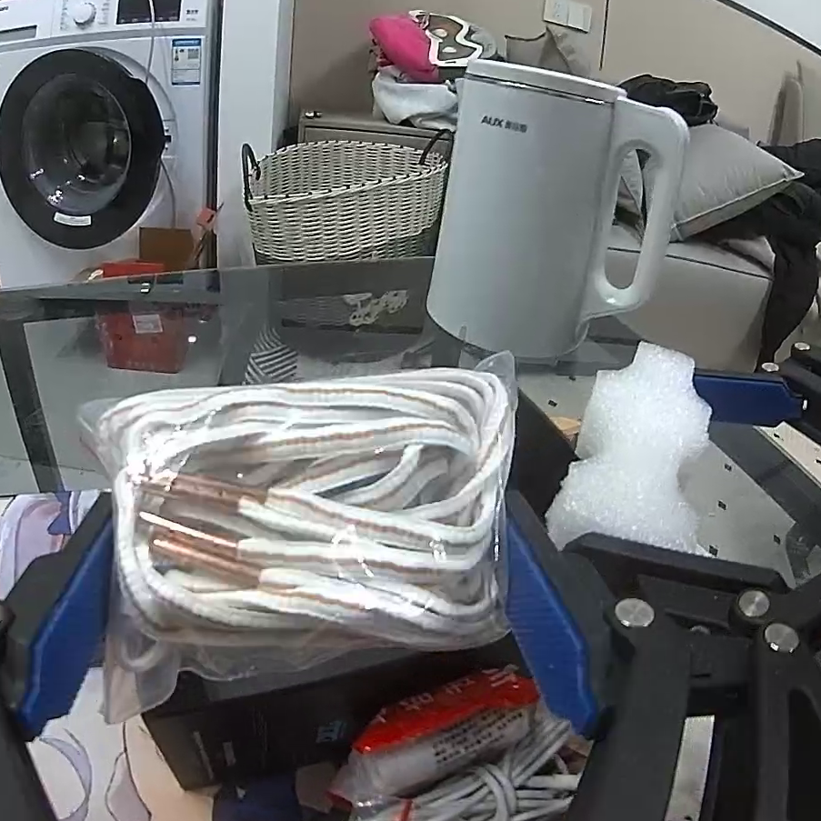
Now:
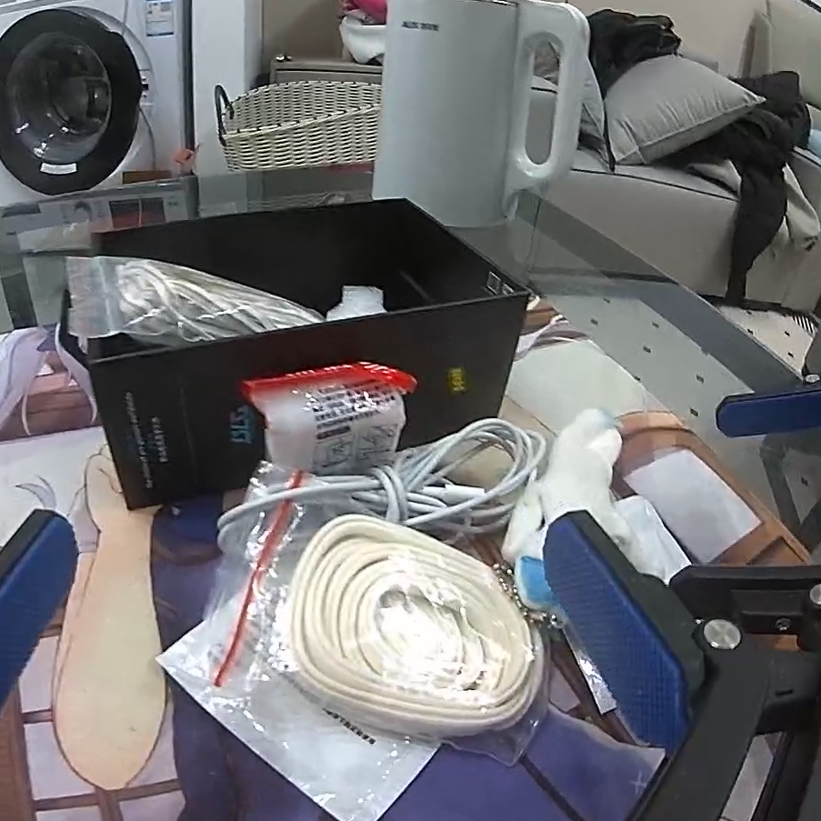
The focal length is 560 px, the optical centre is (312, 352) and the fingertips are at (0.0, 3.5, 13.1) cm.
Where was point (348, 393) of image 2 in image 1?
[473, 724]
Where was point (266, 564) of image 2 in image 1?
out of view
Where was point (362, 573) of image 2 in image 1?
out of view
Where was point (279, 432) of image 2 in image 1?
[392, 779]
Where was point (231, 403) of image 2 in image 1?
[322, 718]
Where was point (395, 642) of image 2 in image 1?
out of view
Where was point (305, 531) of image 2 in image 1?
out of view
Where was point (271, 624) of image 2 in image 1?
out of view
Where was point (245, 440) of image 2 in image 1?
[331, 740]
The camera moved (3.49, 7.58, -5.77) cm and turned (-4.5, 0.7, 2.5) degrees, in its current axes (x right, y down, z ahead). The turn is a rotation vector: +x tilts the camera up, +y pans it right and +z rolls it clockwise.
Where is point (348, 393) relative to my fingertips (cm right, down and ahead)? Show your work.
In image 1: (473, 724)
Lens distortion: too large to triangulate
Depth by eye ≈ 19.1 cm
Right of the camera = (x - centre x) × depth / focal length = (348 - 312) × 19.1 / 560 = 1.2 cm
Down from the camera = (y - centre y) × depth / focal length = (393 - 352) × 19.1 / 560 = 1.4 cm
Offset = (right, down, depth) - fingertips = (1.2, 1.4, 19.1) - (0.0, 3.5, 13.1) = (1.2, -2.1, 6.0) cm
Between the fingers? no
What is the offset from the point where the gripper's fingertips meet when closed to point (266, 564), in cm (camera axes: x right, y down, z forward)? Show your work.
In image 1: out of view, so can't triangulate
Depth by eye ≈ 15.9 cm
Right of the camera ≈ -1.4 cm
Down from the camera ≈ 6.4 cm
Offset = (right, down, depth) - fingertips = (-1.4, 6.4, 15.9) - (0.0, 3.5, 13.1) = (-1.4, 2.9, 2.8) cm
Between the fingers? no
